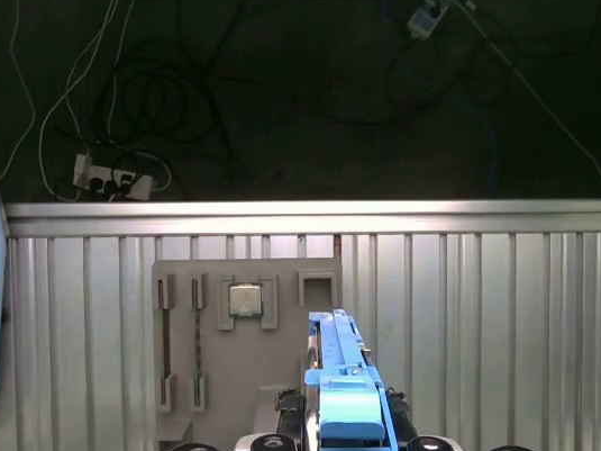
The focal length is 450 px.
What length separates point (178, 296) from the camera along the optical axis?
479mm

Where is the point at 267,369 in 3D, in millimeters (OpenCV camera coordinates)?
(-36, 158, 481)

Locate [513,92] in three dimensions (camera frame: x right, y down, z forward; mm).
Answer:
(646, -401, 1343)

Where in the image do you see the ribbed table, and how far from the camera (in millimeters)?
(510,341), 496 millimeters

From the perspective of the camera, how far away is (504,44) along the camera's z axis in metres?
1.340

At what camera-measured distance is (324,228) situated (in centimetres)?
49.6

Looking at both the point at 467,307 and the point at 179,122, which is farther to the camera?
the point at 179,122

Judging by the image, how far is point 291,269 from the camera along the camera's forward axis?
48.5cm

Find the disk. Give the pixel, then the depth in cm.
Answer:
(336,362), 15.2 cm

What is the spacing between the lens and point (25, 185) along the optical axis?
1328 millimetres

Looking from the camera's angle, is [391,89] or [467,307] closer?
[467,307]

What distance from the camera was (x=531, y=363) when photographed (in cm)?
49.6

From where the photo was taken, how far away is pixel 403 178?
1.342m

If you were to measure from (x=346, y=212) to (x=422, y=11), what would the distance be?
108.5 centimetres

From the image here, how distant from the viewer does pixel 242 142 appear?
1330 millimetres

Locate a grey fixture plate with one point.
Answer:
(246,341)

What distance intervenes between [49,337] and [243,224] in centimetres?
25.0

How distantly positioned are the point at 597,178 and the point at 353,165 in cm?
75.5

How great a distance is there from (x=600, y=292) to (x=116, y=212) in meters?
0.557
